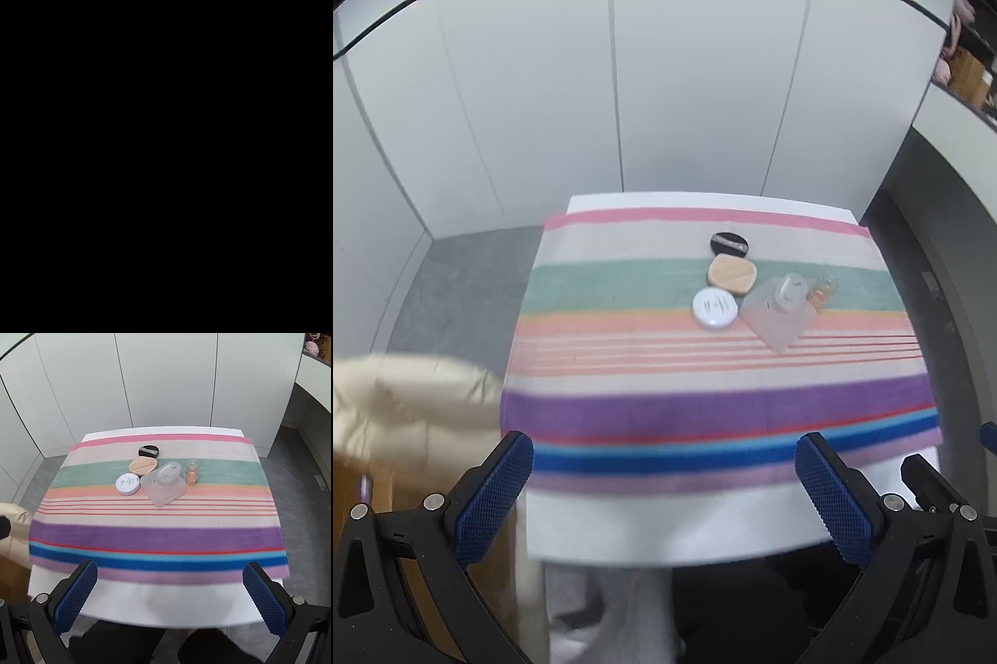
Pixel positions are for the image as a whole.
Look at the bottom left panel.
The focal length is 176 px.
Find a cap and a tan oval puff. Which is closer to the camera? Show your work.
Cap: pixel (163, 487), depth ≈ 36.0 cm
Tan oval puff: pixel (142, 465), depth ≈ 40.7 cm
Comparison: 36.0 < 40.7
Closer to the camera: cap
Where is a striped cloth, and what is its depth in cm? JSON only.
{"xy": [157, 536], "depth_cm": 33.3}
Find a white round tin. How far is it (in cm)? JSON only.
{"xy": [127, 483], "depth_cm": 38.2}
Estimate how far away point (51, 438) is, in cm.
103.6
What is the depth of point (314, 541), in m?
0.734
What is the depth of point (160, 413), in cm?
87.8
